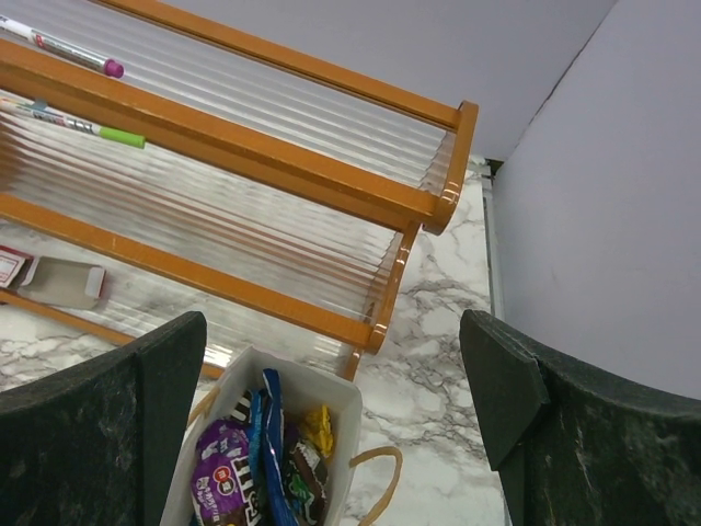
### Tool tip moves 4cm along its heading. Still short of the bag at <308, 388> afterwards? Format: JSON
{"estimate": true}

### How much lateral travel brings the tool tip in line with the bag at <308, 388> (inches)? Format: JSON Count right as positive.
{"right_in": -1}

